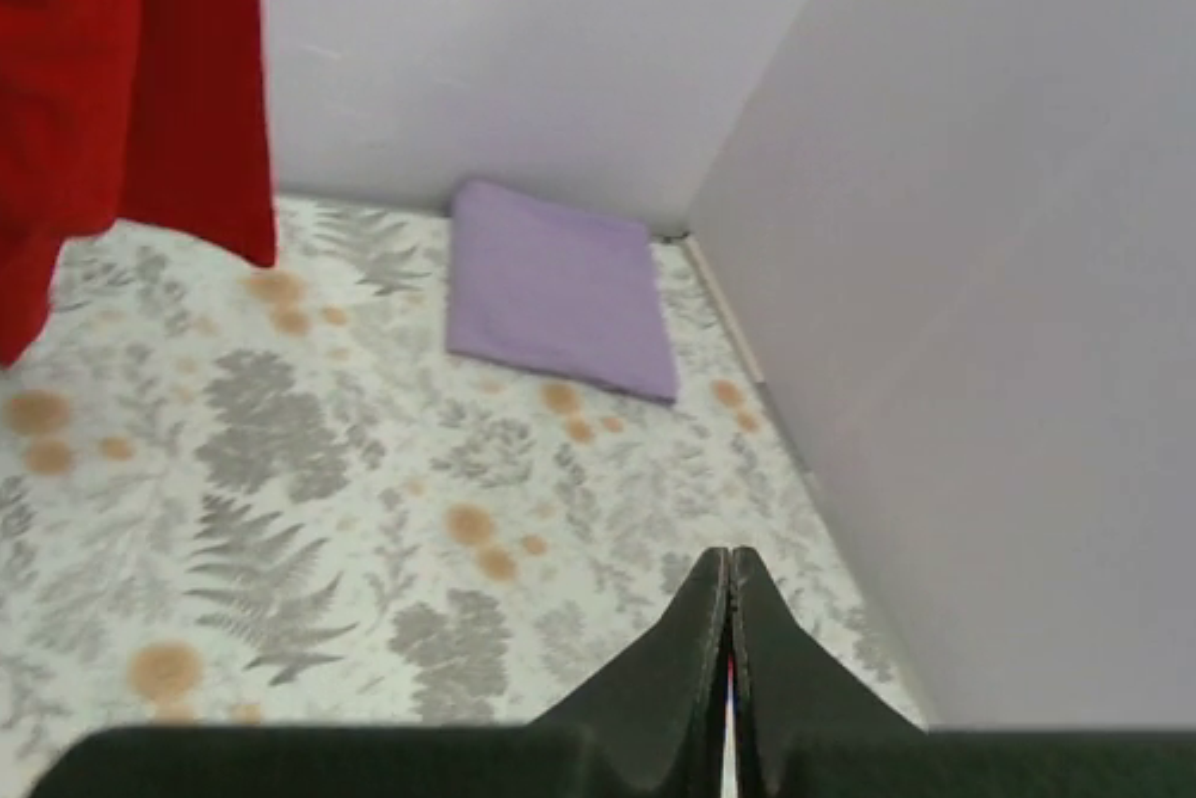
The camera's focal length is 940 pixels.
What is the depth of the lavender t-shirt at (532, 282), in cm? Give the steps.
Real size: about 23.0 cm
Edge pixels: (448, 262), (662, 313)
Apparent size = sqrt((662 - 448)^2 + (313 - 262)^2) = 220 px
Depth = focal length * real size / apparent size = 940 * 23.0 / 220 = 98.3 cm
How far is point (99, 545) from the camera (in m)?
0.61
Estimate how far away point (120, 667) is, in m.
0.57
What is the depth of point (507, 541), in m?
0.76
